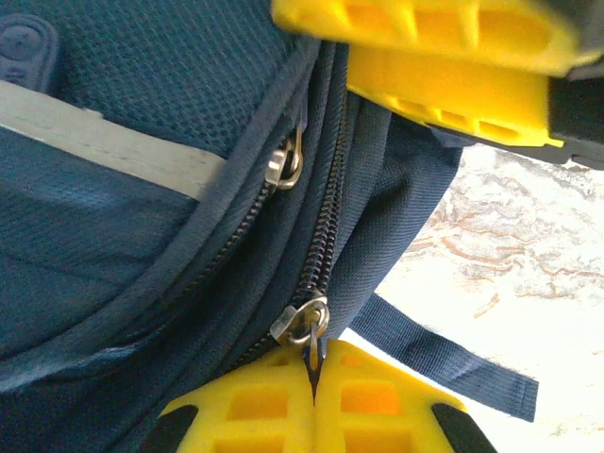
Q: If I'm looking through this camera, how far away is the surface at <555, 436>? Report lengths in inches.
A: 8.9
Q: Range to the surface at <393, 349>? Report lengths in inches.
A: 8.0
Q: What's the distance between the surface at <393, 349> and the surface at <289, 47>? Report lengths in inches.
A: 6.9
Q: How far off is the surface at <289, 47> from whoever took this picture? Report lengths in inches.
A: 2.9
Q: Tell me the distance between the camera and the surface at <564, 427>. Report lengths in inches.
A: 9.0
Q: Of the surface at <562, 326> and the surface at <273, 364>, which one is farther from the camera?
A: surface at <562, 326>
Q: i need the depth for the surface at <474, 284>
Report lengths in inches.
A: 8.8
